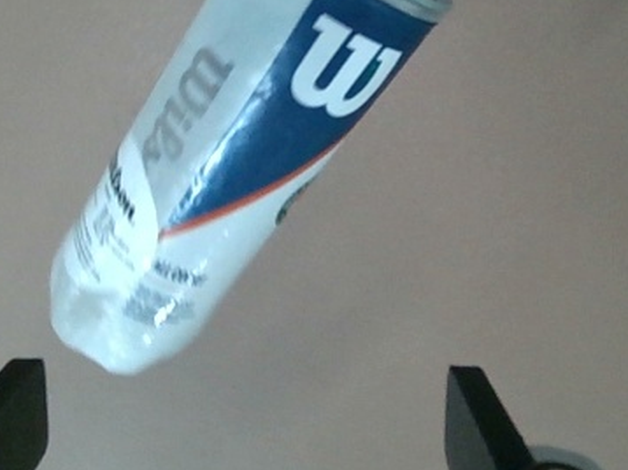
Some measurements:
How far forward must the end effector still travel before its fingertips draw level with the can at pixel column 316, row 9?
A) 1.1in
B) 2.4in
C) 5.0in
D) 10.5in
B)
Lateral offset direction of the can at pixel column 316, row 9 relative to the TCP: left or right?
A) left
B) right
B)
